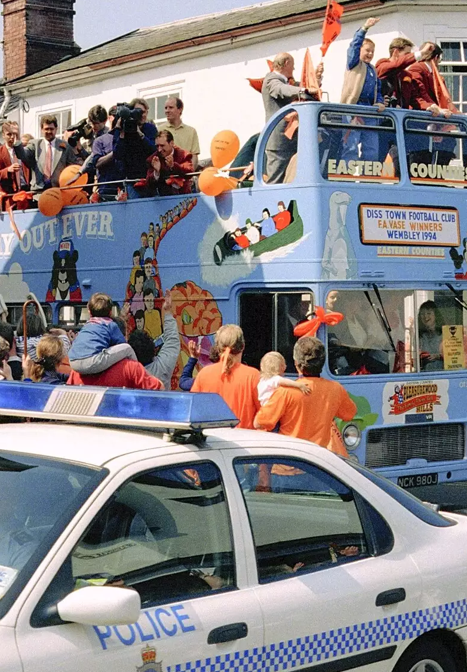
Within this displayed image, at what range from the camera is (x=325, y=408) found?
967cm

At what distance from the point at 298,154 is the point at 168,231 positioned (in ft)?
6.14

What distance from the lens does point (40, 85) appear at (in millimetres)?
27353

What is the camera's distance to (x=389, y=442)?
12.7m

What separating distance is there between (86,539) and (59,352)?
507 centimetres

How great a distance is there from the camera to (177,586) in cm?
463

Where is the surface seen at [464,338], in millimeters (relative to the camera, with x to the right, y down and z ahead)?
(2339, 30, 13275)

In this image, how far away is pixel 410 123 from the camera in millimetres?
13042

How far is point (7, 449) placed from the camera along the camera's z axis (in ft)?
16.0

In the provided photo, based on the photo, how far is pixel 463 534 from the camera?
19.3 feet

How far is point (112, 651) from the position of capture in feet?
14.1

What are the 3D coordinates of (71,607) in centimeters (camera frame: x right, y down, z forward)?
(-51, 85, 411)

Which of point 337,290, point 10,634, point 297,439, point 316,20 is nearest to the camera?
point 10,634

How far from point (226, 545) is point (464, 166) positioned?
929cm

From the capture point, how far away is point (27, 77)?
27.6m

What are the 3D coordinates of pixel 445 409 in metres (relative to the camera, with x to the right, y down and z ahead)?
(2.11, 0.73, 13.02)

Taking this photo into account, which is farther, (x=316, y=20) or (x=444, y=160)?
(x=316, y=20)

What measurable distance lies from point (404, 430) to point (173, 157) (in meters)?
3.72

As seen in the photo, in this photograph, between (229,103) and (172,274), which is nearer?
(172,274)

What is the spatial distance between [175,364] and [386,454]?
7.32ft

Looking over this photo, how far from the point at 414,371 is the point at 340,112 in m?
2.58

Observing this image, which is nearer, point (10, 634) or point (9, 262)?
point (10, 634)

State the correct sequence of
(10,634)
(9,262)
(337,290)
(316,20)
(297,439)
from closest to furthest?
(10,634), (297,439), (337,290), (9,262), (316,20)
